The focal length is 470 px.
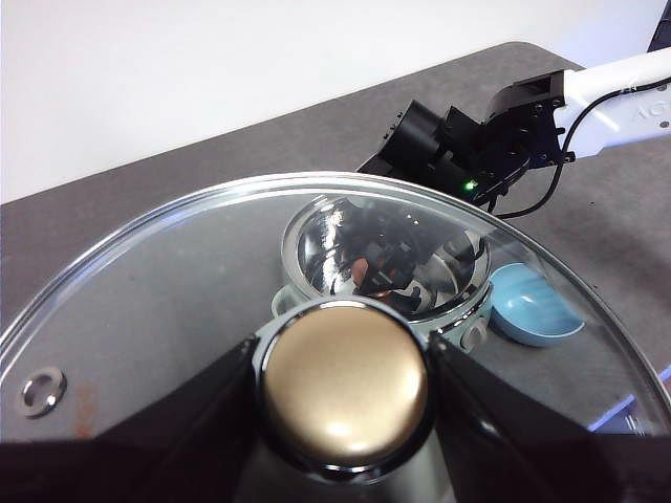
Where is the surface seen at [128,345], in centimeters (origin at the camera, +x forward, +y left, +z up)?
(18.2, 8.2, -3.5)

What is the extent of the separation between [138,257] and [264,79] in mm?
820

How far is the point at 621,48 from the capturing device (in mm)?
1467

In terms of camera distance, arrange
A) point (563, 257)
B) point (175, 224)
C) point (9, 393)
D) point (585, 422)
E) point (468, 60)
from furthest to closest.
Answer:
point (468, 60) > point (563, 257) > point (585, 422) > point (175, 224) > point (9, 393)

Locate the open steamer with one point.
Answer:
(315,246)

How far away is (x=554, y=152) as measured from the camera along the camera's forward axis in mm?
432

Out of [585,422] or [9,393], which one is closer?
[9,393]

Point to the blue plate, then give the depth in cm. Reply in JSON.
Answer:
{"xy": [535, 306], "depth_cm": 60.5}

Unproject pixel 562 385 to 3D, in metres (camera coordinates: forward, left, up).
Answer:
(0.550, -0.252, -0.153)

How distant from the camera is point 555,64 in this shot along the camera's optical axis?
109.7 cm

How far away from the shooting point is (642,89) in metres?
0.383

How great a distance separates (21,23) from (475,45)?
0.929 m

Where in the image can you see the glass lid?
(157, 314)

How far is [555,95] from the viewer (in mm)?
395

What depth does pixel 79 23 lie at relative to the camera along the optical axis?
716 mm

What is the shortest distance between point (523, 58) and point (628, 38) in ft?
1.924

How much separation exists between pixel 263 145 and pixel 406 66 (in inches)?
15.83

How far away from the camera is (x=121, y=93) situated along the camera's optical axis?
2.658 feet

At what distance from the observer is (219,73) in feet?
2.883

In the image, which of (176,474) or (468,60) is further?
(468,60)
